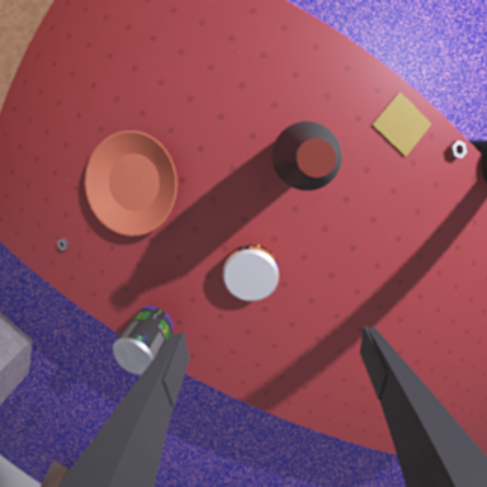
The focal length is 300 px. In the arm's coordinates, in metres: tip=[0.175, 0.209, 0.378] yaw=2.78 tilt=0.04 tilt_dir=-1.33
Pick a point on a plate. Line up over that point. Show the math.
Plate: pixel (131, 183)
Going straight down, the gripper lands at: (274, 209)
Gap right in the picture ≈ -0.223 m
Gap up in the picture ≈ 0.053 m
Picture right, in the arm's axes = (cos(yaw), sin(yaw)) = (cos(2.78), sin(2.78)) = (-0.935, 0.354)
Picture up, in the arm's axes = (-sin(yaw), cos(yaw)) = (-0.354, -0.935)
Move = gap right × picture right + gap up × picture up = -0.223 × (-0.935, 0.354) + 0.053 × (-0.354, -0.935) = (0.190, -0.128) m
Goal = tip + move = (0.175, 0.209) + (0.190, -0.128) = (0.365, 0.081) m
Distance to move = √(0.190² + (-0.128)²) = 0.229 m
Lined up already (within 0.02 m)? 0.229 ≥ 0.02, so no
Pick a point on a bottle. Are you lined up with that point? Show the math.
Bottle: pixel (308, 156)
Going straight down, the gripper lands at: (274, 209)
Gap right in the picture ≈ 0.029 m
Gap up in the picture ≈ 0.082 m
Picture right, in the arm's axes = (cos(yaw), sin(yaw)) = (cos(2.78), sin(2.78)) = (-0.935, 0.354)
Picture up, in the arm's axes = (-sin(yaw), cos(yaw)) = (-0.354, -0.935)
Move = gap right × picture right + gap up × picture up = 0.029 × (-0.935, 0.354) + 0.082 × (-0.354, -0.935) = (-0.056, -0.066) m
Goal = tip + move = (0.175, 0.209) + (-0.056, -0.066) = (0.119, 0.143) m
Distance to move = √((-0.056)² + (-0.066)²) = 0.087 m
Lined up (within 0.02 m)? 0.087 ≥ 0.02, so no
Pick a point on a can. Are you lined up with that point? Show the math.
Can: pixel (251, 273)
Going straight down, the gripper lands at: (274, 209)
Gap right in the picture ≈ -0.035 m
Gap up in the picture ≈ -0.088 m
Picture right, in the arm's axes = (cos(yaw), sin(yaw)) = (cos(2.78), sin(2.78)) = (-0.935, 0.354)
Picture up, in the arm's axes = (-sin(yaw), cos(yaw)) = (-0.354, -0.935)
Move = gap right × picture right + gap up × picture up = -0.035 × (-0.935, 0.354) + (-0.088) × (-0.354, -0.935) = (0.064, 0.070) m
Goal = tip + move = (0.175, 0.209) + (0.064, 0.070) = (0.239, 0.279) m
Distance to move = √(0.064² + 0.070²) = 0.095 m
Lined up (within 0.02 m)? 0.095 ≥ 0.02, so no
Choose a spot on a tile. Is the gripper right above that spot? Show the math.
Tile: pixel (402, 124)
Going straight down, the gripper lands at: (274, 209)
Gap right in the picture ≈ 0.201 m
Gap up in the picture ≈ 0.130 m
Picture right, in the arm's axes = (cos(yaw), sin(yaw)) = (cos(2.78), sin(2.78)) = (-0.935, 0.354)
Picture up, in the arm's axes = (-sin(yaw), cos(yaw)) = (-0.354, -0.935)
Move = gap right × picture right + gap up × picture up = 0.201 × (-0.935, 0.354) + 0.130 × (-0.354, -0.935) = (-0.234, -0.050) m
Goal = tip + move = (0.175, 0.209) + (-0.234, -0.050) = (-0.059, 0.159) m
Distance to move = √((-0.234)² + (-0.050)²) = 0.239 m
Lined up (within 0.02 m)? 0.239 ≥ 0.02, so no
